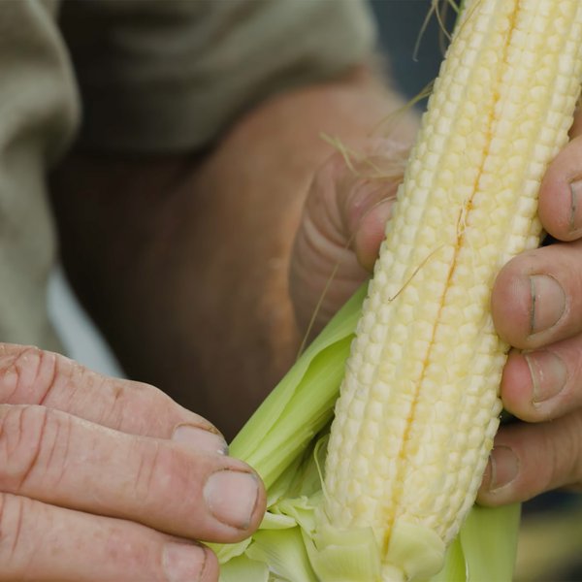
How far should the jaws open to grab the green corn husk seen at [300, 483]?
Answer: 2.6 in.
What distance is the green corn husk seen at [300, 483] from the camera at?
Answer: 13.1 in.
